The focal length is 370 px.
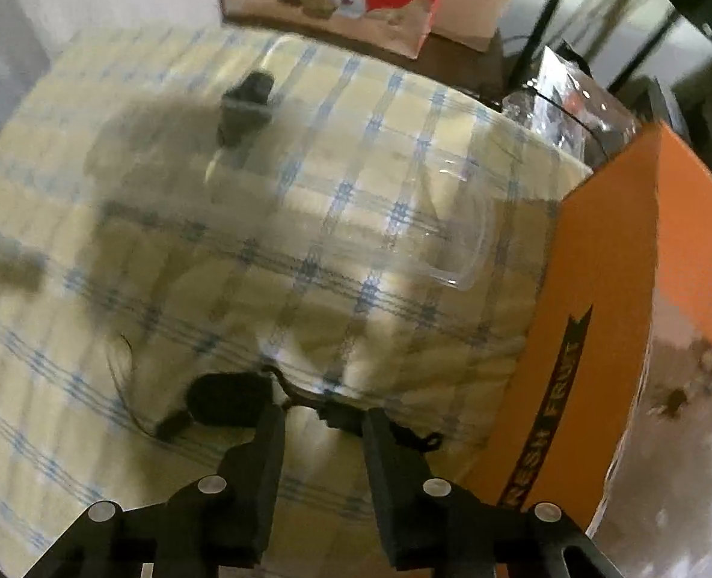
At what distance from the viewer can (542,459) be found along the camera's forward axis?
10.6 cm

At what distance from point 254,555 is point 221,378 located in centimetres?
9.2

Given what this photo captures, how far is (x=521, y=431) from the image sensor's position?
0.131m

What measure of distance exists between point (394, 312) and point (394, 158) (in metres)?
0.084

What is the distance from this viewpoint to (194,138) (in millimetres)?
178

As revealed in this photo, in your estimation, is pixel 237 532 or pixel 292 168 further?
pixel 292 168

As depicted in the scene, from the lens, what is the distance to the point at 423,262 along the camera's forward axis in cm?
17.5

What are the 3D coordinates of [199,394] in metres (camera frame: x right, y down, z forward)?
(-0.064, 0.043, 0.138)

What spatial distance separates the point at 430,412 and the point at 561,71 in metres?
0.561

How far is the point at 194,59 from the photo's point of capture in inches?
7.69

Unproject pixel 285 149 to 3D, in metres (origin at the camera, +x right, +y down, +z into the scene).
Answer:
(-0.035, -0.074, 0.183)

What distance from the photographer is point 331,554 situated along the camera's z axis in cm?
13.1

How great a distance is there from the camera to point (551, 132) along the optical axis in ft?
1.324

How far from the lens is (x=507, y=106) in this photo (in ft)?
1.202

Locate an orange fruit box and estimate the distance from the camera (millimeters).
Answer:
(604, 295), 119 millimeters

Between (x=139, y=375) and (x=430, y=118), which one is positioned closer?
(x=139, y=375)

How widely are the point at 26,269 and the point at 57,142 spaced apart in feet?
0.298

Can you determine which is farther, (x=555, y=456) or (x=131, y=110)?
(x=131, y=110)
